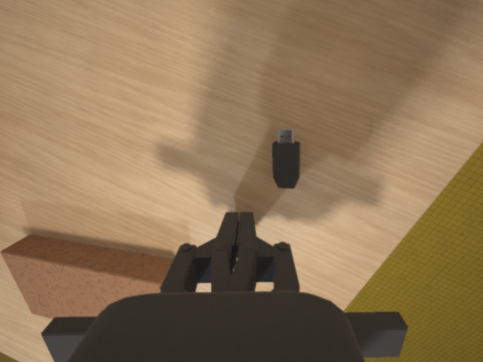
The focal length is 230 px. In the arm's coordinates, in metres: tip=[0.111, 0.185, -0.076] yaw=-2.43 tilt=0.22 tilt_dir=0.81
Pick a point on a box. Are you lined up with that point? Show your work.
Box: pixel (79, 275)
Going straight down, the gripper lands at: (241, 218)
Offset right in the image ≈ -0.114 m
Offset up in the image ≈ -0.050 m
Image right, in the arm's axes = (cos(yaw), sin(yaw)) = (cos(-2.43), sin(-2.43)) = (-0.757, -0.653)
Image up, in the arm's axes = (-sin(yaw), cos(yaw)) = (0.653, -0.757)
Move = offset right × image right + offset up × image up = -0.114 × (-0.757, -0.653) + (-0.050) × (0.653, -0.757) = (0.054, 0.112) m
Target = tip + move = (0.111, 0.185) + (0.054, 0.112) = (0.165, 0.297) m
Distance to move = √(0.054² + 0.112²) = 0.124 m
Lined up (within 0.02 m)? 0.124 ≥ 0.02, so no
